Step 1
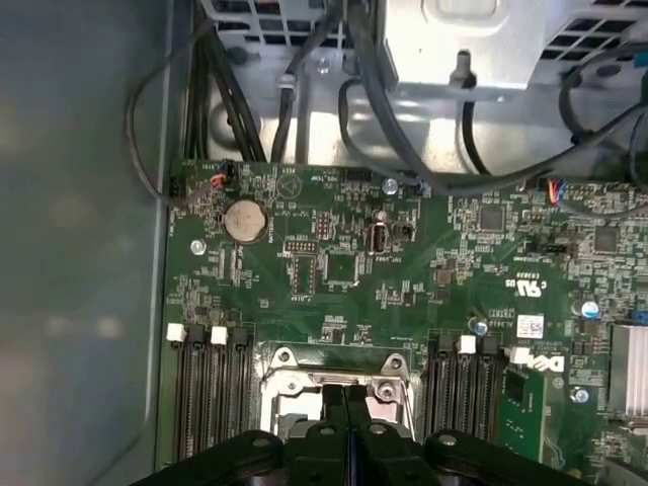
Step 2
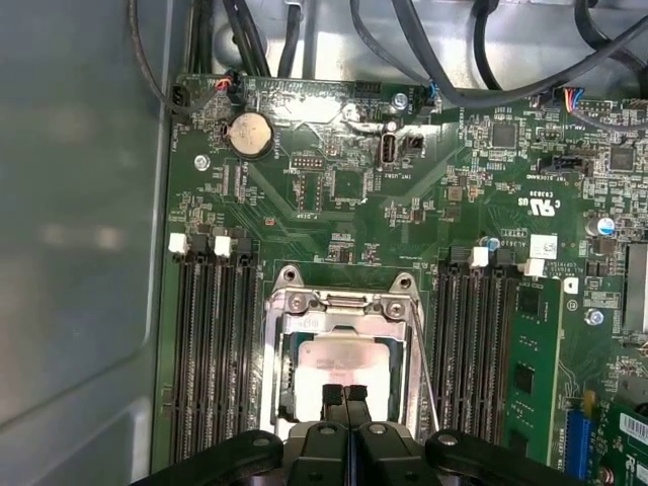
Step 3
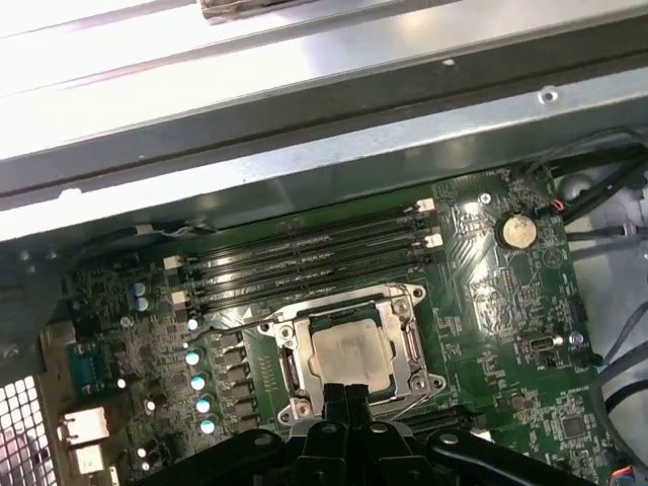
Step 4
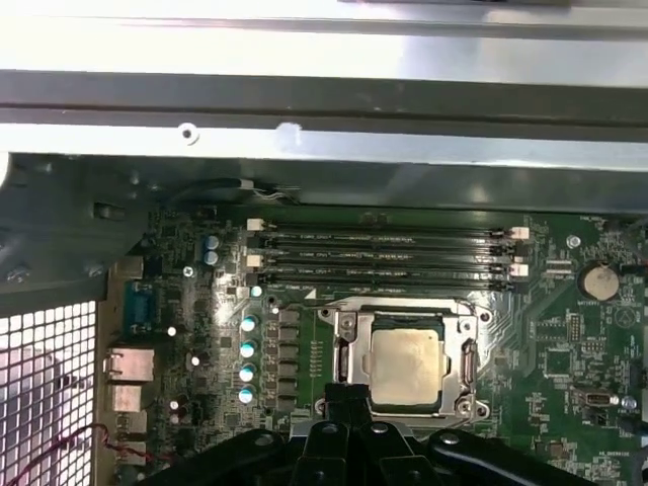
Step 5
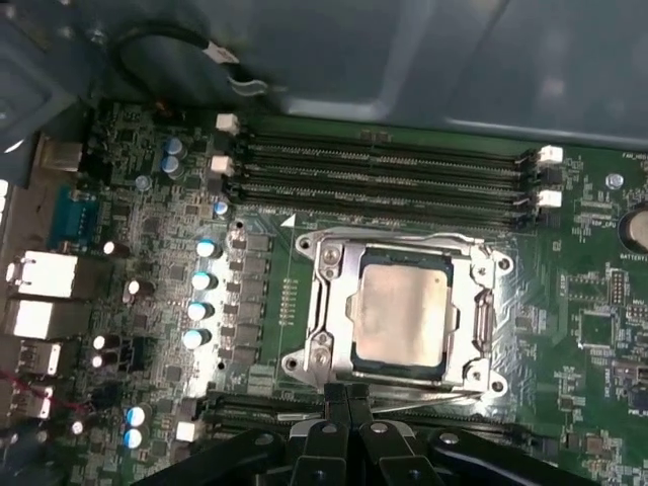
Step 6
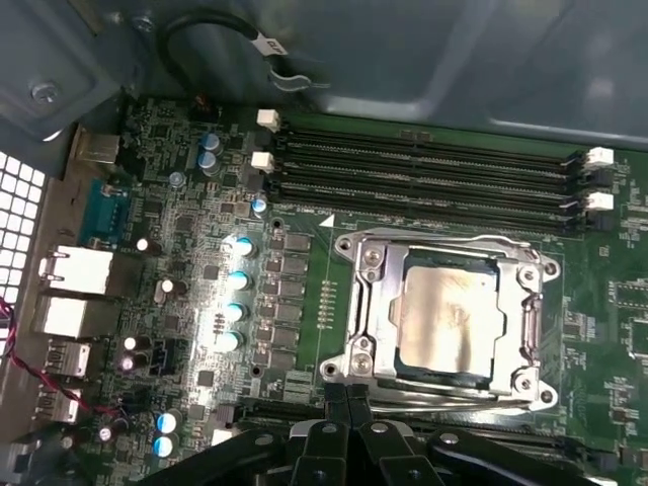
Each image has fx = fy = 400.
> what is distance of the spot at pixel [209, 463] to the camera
about 3.7 inches
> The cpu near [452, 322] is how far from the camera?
about 6.7 inches
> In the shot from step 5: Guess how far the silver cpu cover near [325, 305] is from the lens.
about 7.2 inches
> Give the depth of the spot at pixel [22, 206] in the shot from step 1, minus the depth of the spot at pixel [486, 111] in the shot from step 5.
-2.9 inches
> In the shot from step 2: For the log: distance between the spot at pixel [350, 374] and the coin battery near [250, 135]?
about 4.8 inches
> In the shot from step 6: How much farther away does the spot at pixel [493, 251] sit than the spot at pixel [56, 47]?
about 2.4 inches
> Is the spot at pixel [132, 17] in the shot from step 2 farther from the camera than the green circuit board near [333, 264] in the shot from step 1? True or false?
false
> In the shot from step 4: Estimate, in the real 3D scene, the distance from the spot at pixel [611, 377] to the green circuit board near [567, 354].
about 1.2 inches
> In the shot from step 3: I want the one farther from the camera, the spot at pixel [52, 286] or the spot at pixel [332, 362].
the spot at pixel [332, 362]
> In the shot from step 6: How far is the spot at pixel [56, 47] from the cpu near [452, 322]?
about 6.7 inches
